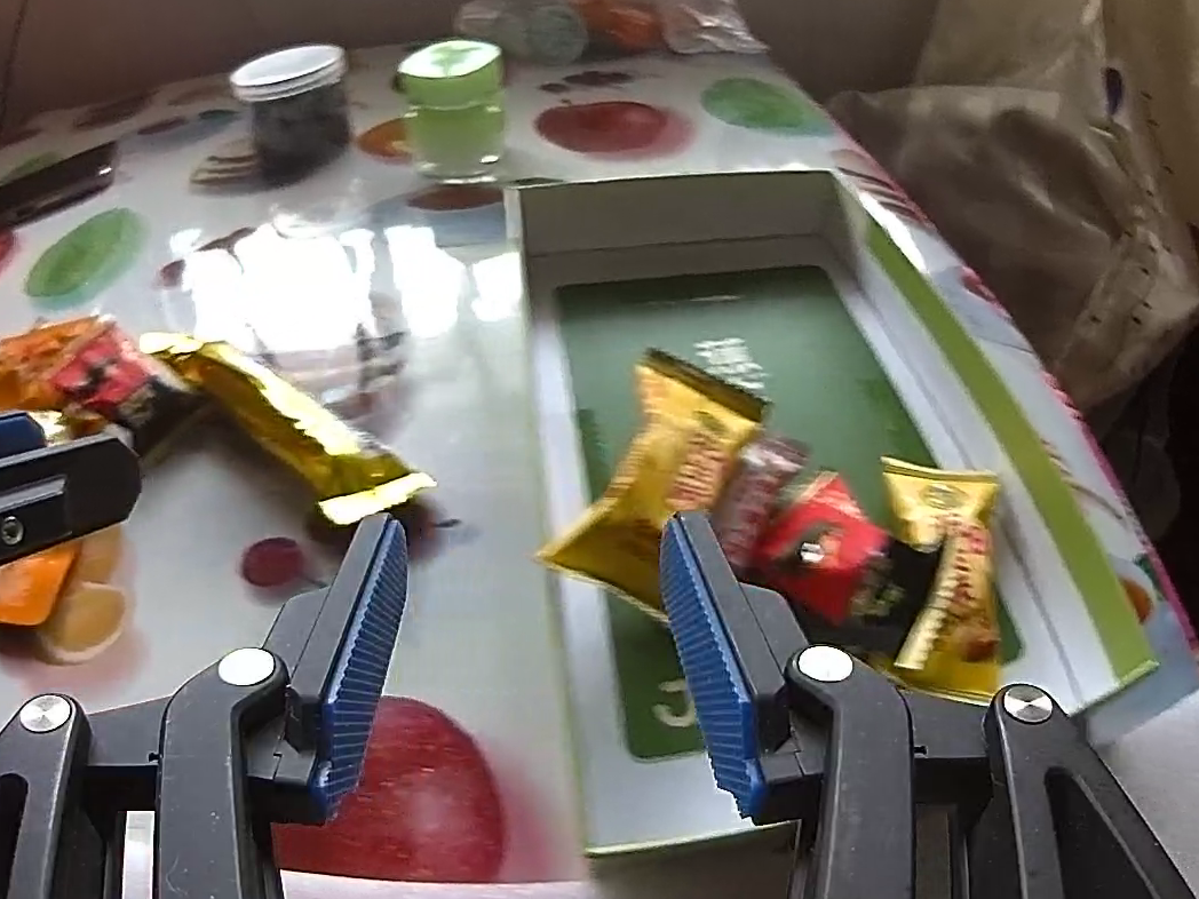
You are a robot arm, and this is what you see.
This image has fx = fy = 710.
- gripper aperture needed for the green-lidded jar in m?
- 0.052 meters
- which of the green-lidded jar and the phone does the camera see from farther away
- The phone
